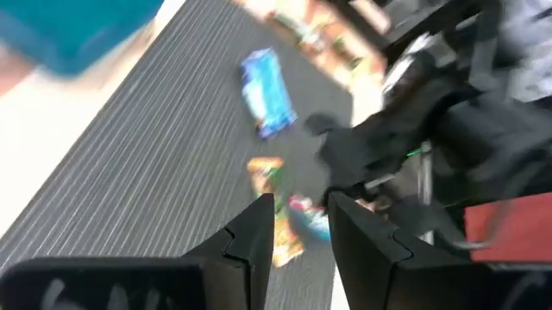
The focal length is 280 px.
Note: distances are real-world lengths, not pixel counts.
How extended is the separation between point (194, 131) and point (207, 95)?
61 millimetres

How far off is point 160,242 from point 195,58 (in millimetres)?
251

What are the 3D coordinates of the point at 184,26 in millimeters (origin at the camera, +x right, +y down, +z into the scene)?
(-135, -189, 398)

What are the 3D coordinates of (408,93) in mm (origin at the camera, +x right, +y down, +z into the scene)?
(126, -63, 269)

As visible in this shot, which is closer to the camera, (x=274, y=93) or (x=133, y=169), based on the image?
(x=133, y=169)

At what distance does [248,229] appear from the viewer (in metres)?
0.074

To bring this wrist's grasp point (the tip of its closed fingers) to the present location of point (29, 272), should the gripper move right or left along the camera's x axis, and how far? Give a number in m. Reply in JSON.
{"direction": "left", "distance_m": 0.041}

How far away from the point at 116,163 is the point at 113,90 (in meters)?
0.086

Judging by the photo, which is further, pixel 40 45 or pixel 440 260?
pixel 40 45

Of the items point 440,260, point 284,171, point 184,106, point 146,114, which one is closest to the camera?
point 440,260

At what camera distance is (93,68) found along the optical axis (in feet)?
1.011

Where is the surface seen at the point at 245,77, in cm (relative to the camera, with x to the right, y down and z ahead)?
(-4.9, -12.1, 41.7)

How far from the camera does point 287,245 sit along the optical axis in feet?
1.170

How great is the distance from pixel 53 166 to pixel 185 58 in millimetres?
206

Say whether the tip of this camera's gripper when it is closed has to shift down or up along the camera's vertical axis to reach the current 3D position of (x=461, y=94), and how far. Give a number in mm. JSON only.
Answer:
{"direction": "up", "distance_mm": 74}

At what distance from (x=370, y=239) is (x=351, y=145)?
212 millimetres

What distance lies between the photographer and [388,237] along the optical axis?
0.069 meters

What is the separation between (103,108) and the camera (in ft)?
0.983

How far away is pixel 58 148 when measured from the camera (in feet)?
0.868

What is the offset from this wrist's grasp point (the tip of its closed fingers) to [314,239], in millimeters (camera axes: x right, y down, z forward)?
(42, 100, 294)

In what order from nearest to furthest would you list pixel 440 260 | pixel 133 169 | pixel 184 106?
pixel 440 260, pixel 133 169, pixel 184 106

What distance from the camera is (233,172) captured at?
1.197ft

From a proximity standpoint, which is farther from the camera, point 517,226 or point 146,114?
point 517,226

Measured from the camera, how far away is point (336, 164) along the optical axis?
27.1cm

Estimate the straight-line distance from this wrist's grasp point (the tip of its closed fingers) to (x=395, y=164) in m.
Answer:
0.205

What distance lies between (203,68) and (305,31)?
23.6cm

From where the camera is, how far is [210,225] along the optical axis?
0.324 metres
